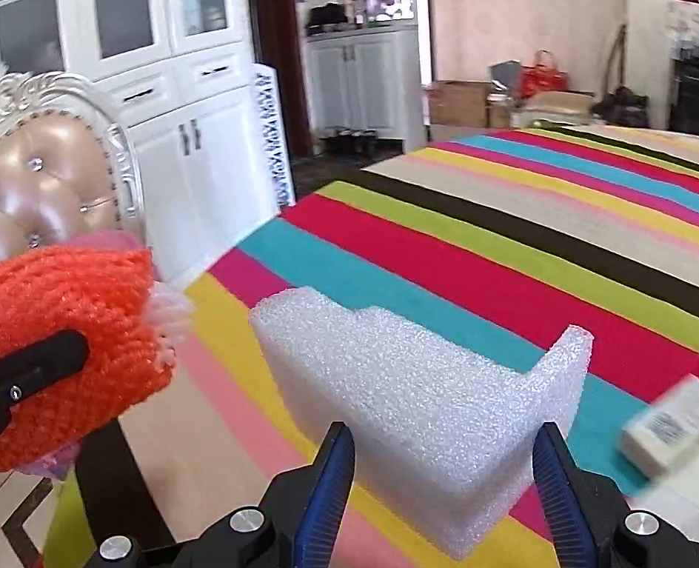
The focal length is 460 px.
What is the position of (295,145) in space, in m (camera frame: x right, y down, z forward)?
(-0.450, -1.085, 3.491)

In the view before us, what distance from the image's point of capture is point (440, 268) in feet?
1.198

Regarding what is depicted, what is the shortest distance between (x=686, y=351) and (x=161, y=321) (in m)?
0.302

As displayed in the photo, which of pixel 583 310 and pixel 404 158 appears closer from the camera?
pixel 583 310

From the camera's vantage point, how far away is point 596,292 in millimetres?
305

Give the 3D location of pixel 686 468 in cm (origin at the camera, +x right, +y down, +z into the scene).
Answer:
(14.8, 8.2, 15.1)

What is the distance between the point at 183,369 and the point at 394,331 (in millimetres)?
217

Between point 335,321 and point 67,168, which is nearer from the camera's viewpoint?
point 335,321

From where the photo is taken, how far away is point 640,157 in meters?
0.569

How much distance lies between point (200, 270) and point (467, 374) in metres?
1.931

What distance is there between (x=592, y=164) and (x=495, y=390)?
0.566 metres

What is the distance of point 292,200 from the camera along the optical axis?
2.492 meters

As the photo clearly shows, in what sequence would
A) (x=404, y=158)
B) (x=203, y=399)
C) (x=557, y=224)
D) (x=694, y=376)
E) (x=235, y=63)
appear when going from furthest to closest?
(x=235, y=63) → (x=404, y=158) → (x=557, y=224) → (x=203, y=399) → (x=694, y=376)

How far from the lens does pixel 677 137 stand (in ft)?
2.210

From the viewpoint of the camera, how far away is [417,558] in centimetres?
16.6

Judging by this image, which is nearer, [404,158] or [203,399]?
[203,399]

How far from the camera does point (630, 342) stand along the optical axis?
0.253m

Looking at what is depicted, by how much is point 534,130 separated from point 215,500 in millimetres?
743

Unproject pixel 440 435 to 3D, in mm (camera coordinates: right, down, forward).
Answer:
(20, 35, 100)

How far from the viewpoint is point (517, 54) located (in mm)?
3550

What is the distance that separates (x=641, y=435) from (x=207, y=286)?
1.168 feet

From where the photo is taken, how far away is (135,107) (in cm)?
147.8

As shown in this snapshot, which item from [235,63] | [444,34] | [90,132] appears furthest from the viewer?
[444,34]
